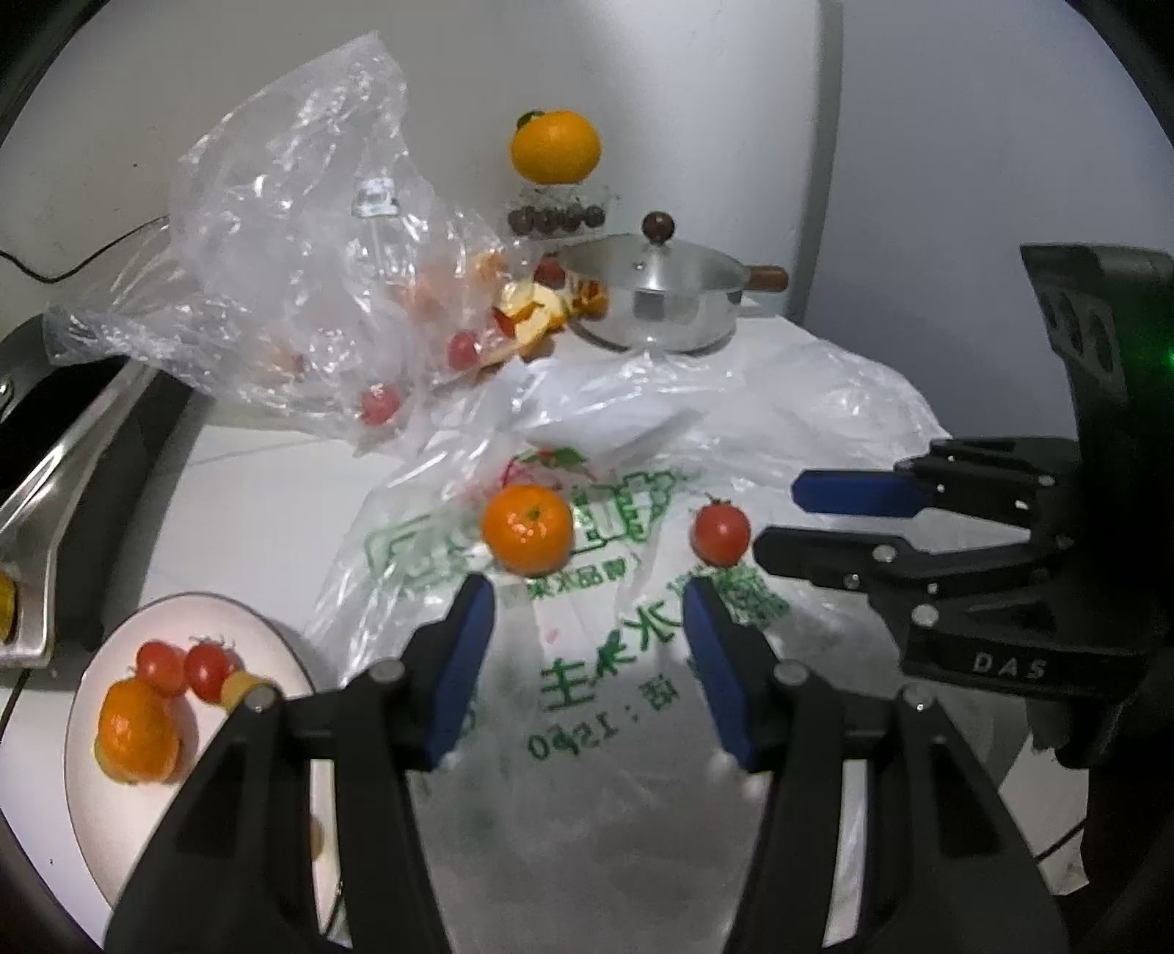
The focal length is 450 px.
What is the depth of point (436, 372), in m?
0.286
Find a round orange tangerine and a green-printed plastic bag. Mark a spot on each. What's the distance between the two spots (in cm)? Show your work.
Round orange tangerine: pixel (527, 527), depth: about 18.3 cm
Green-printed plastic bag: pixel (588, 683), depth: about 16.4 cm
Difference in the image plane: about 6.6 cm
Depth difference = 18.3 - 16.4 = 1.9 cm
Distance = sqrt(difference in the image plane^2 + depth difference^2) = sqrt(6.6^2 + 1.9^2) = 6.9 cm
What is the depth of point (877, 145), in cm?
34.5
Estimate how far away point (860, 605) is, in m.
0.186
